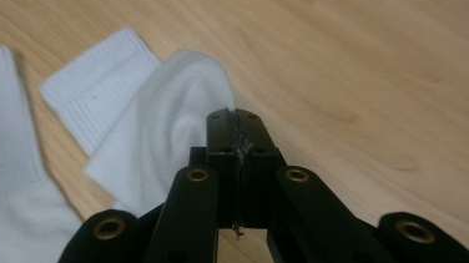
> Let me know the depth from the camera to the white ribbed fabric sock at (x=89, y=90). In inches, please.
6.7 in
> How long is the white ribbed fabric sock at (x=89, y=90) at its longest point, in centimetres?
7.1 cm
